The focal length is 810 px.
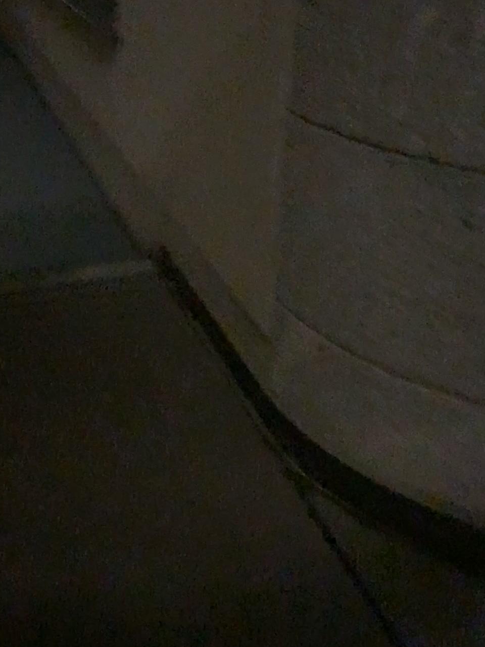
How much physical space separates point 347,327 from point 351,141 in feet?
1.45

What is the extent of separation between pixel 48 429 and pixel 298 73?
1226 mm

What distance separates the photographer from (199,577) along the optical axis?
1893 millimetres

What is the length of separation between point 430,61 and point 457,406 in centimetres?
75

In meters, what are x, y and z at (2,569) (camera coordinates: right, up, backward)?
(-0.55, -0.57, -1.90)

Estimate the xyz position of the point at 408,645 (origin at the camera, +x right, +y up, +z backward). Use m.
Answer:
(0.34, -0.67, -1.75)

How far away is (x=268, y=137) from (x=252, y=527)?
963 millimetres

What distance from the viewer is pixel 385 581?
74.5 inches

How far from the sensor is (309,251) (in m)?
1.93

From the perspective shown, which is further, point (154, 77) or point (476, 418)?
point (154, 77)

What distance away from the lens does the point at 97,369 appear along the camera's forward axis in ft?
8.51

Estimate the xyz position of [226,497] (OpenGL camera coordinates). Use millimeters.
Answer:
(-42, -447, -2115)

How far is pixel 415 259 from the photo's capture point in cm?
171

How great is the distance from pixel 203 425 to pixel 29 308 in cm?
91

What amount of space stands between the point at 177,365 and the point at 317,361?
2.36ft

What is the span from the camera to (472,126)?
4.96 feet

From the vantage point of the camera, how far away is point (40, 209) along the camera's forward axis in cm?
365

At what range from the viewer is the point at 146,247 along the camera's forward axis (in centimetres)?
328

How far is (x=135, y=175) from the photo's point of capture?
330 centimetres

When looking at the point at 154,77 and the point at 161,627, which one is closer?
the point at 161,627
